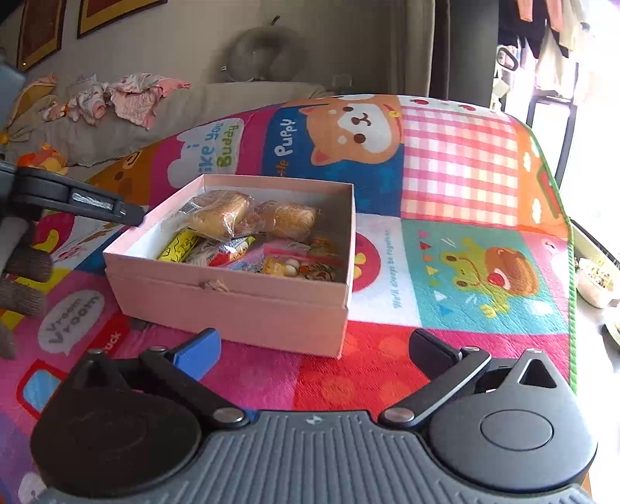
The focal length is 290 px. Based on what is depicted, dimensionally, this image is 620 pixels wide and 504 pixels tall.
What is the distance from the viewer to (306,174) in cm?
38.6

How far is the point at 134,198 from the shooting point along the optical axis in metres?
0.414

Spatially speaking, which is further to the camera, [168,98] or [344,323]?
[168,98]

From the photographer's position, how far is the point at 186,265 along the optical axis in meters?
0.180

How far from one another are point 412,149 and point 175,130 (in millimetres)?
957

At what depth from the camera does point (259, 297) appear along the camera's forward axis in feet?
0.598

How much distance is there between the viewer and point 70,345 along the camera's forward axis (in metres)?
0.180

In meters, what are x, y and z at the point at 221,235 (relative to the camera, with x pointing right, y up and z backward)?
(-0.088, 0.026, -0.265)

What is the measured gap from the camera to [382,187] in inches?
14.90

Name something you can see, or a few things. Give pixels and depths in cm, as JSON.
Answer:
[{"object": "cartoon play mat", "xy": [465, 248], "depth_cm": 33.9}]

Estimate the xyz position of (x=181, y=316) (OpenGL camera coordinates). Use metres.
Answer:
(-0.102, -0.041, -0.204)

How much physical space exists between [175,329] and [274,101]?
0.911 metres

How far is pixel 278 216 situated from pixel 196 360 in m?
0.198

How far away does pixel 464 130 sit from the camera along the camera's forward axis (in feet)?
1.177

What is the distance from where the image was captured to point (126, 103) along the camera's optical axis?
0.887m

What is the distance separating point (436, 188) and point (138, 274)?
0.370 meters

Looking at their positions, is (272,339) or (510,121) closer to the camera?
(272,339)

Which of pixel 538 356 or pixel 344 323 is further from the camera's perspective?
pixel 344 323
